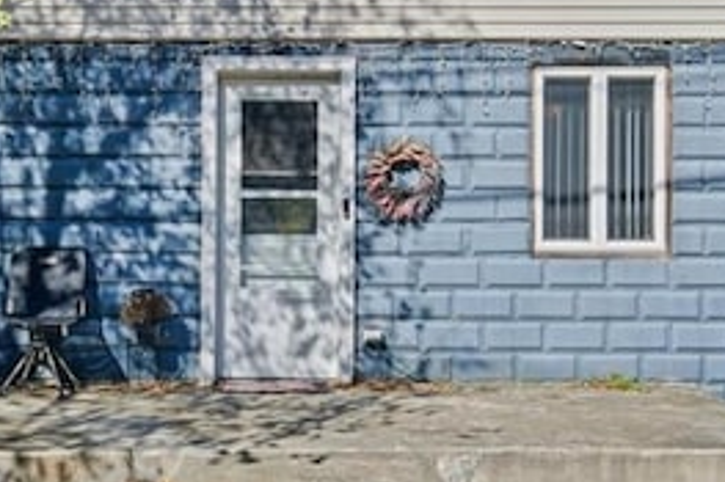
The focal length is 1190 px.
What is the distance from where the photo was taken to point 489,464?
701cm

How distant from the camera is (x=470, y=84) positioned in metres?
9.04

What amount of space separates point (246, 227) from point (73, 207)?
1.33m

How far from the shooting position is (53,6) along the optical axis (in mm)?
8666

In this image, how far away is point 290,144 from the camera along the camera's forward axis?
910 cm

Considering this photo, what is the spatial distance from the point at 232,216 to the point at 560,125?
2.56 meters

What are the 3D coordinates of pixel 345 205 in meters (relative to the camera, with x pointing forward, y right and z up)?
(9.03, -0.13, 0.27)

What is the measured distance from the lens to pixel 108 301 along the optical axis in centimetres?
882

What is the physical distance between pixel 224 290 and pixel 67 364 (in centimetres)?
130

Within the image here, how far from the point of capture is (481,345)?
907 centimetres

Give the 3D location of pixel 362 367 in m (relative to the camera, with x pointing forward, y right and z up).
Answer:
(9.07, -0.01, -0.95)

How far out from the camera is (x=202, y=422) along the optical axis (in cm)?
770

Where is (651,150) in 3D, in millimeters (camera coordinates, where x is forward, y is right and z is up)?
(9242, 2152, 692)

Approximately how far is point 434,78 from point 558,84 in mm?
943

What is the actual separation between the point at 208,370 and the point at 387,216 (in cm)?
177

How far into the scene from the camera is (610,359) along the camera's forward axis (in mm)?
9173

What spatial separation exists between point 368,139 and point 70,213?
2310 mm

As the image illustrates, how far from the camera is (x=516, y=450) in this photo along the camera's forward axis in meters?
7.05
